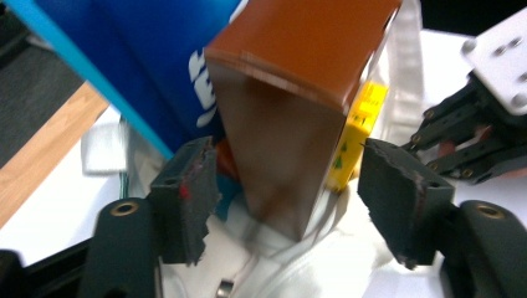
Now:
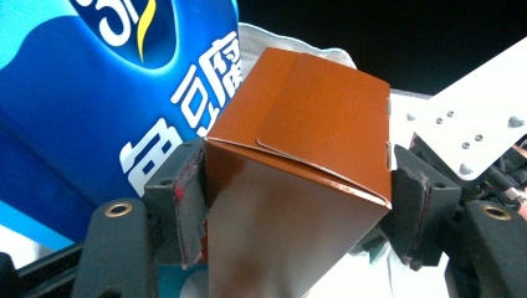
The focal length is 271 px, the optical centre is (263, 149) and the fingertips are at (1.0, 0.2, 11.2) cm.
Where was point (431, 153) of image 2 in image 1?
[484, 86]
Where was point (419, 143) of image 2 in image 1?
[475, 76]
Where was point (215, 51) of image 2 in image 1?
out of view
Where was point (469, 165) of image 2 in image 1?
[523, 97]
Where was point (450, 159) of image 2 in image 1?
[504, 92]
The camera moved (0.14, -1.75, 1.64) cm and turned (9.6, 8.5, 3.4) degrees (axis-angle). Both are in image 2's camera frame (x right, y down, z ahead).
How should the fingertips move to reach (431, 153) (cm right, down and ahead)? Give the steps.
In image 1: (484, 86)
Lens distortion: small
Without the rotation = (484, 86) rotated by (-9.6, -8.5, -3.4) degrees = (417, 126)
Shift in y = 126 - 153 = -27 px
Pixels from centre = 126 - 149 = -23 px
Depth = (focal length * move down - pixels from centre * move ahead) / shift = (271 * (-1.75) - (-23) * 1.64) / (-27) = (-474.25 - (-37.72)) / (-27) = -436.53 / (-27) = 16.2 cm
Right of the camera = (x - centre x) * depth / focal length = (431 - 263) * 16.2 / 271 = 10.0 cm
Down from the camera = (y - centre y) * depth / focal length = (153 - 149) * 16.2 / 271 = 0.2 cm
Offset = (right, down, depth) - fingertips = (10.0, 0.2, 16.2) - (1.0, 0.2, 11.2) = (9.0, 0.0, 5.0) cm
Would closing now pinch that exact spot? no
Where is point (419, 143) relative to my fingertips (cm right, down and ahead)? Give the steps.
In image 1: (475, 76)
Lens distortion: small
Without the rotation = (475, 76) rotated by (-9.6, -8.5, -3.4) degrees = (409, 118)
Shift in y = 118 - 143 = -25 px
Pixels from centre = 118 - 149 = -31 px
Depth = (focal length * move down - pixels from centre * move ahead) / shift = (271 * (-1.75) - (-31) * 1.64) / (-25) = (-474.25 - (-50.84)) / (-25) = -423.41 / (-25) = 16.9 cm
Right of the camera = (x - centre x) * depth / focal length = (419 - 263) * 16.9 / 271 = 9.7 cm
Down from the camera = (y - centre y) * depth / focal length = (143 - 149) * 16.9 / 271 = -0.4 cm
Offset = (right, down, depth) - fingertips = (9.7, -0.4, 16.9) - (1.0, 0.2, 11.2) = (8.7, -0.6, 5.7) cm
Would closing now pinch that exact spot? no
